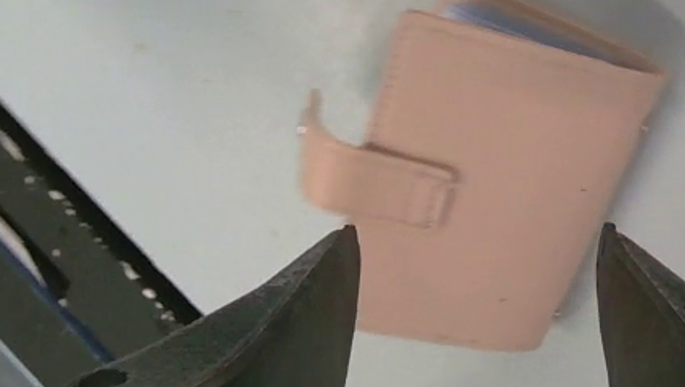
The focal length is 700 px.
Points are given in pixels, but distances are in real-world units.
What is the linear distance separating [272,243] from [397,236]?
0.351 ft

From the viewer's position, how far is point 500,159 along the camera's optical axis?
19.2 cm

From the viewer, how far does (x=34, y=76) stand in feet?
1.144

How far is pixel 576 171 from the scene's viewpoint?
0.191 metres

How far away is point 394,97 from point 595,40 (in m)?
0.066

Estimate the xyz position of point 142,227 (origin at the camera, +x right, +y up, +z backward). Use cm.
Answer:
(-8.9, -1.5, -34.5)

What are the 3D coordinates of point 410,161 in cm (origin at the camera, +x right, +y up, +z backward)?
(1.9, 0.9, -19.3)

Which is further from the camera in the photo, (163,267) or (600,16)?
(163,267)

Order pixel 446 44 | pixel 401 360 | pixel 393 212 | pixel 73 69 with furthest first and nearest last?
pixel 73 69, pixel 401 360, pixel 393 212, pixel 446 44

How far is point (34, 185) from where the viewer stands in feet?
1.232

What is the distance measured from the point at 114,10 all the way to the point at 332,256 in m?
0.219

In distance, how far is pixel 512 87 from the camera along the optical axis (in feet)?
0.594

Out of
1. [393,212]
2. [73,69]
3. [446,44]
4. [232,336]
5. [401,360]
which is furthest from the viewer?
[73,69]

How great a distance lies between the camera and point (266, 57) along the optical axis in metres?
0.270

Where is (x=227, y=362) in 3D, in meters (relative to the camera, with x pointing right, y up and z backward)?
(-0.013, -0.019, -0.084)

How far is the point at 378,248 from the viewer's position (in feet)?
0.686

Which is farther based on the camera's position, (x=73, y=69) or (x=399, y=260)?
(x=73, y=69)

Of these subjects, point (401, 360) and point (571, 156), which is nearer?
point (571, 156)

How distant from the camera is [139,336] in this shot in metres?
0.373

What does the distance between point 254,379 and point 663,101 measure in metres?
0.158

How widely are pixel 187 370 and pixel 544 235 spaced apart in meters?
0.144

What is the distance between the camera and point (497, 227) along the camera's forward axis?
20.3cm

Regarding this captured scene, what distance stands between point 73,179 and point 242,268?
0.333 ft
